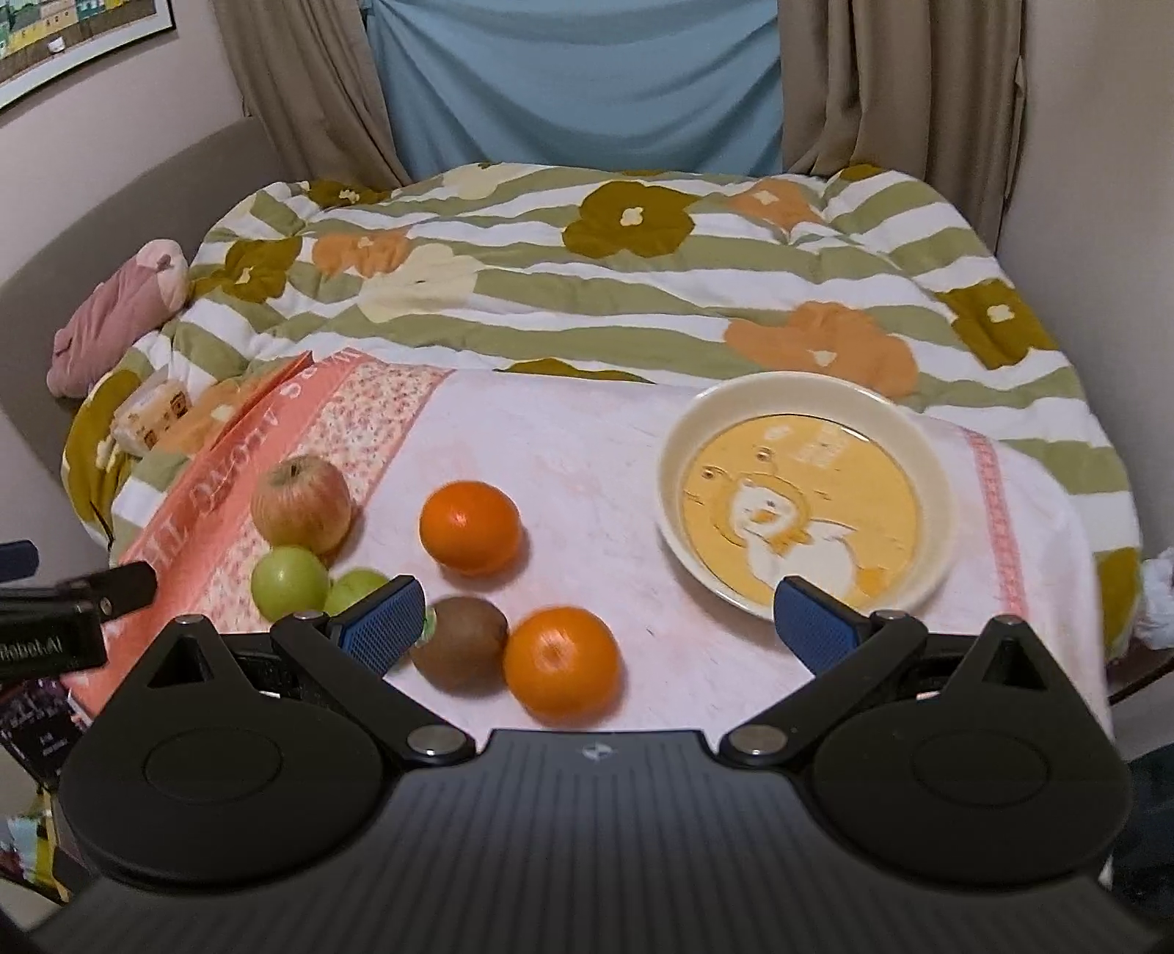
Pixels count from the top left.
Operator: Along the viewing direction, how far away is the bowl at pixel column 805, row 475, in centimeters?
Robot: 35.0 centimeters
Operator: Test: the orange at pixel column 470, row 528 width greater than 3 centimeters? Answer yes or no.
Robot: Yes
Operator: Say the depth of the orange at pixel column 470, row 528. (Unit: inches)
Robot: 12.1 inches
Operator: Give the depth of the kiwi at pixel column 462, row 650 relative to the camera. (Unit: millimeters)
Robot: 256 millimeters
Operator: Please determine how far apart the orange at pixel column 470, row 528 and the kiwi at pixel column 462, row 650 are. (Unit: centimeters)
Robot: 7.6 centimeters
